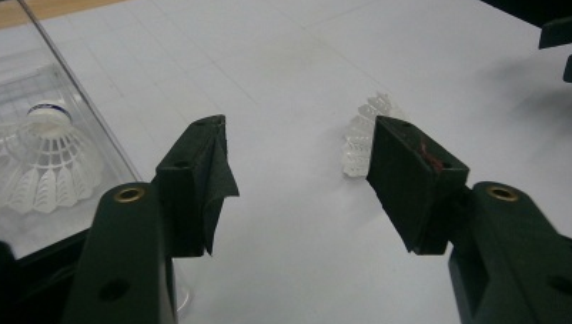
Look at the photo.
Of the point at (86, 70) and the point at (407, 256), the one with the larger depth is the point at (86, 70).
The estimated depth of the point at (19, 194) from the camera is 19.2cm.
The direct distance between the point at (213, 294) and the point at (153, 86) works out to 18.9cm.
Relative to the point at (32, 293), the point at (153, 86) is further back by 21.2cm.
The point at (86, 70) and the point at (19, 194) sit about 13.4cm from each other.
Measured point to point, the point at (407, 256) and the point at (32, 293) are 19.6cm apart.
